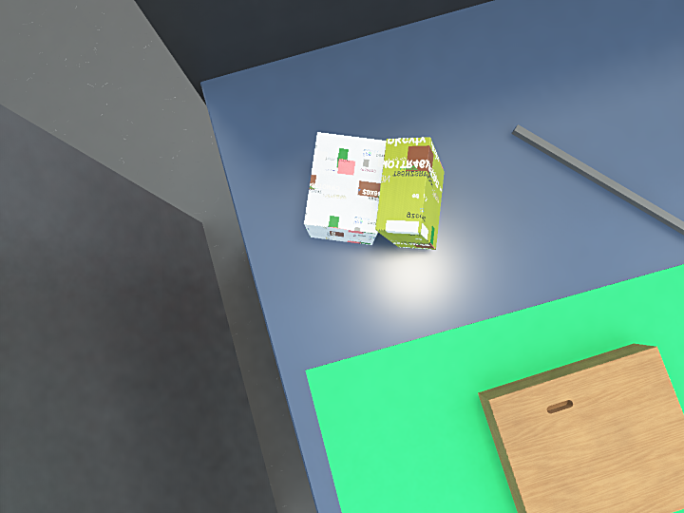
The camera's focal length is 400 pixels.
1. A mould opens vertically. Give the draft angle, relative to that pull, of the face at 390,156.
68 degrees.
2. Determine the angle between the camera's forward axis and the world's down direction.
7 degrees.
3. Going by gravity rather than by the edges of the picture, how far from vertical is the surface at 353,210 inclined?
90 degrees.
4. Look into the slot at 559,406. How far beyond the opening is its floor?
1.0 cm.
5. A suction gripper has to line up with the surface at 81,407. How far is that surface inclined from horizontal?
90 degrees.
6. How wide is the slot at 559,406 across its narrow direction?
0.8 cm.
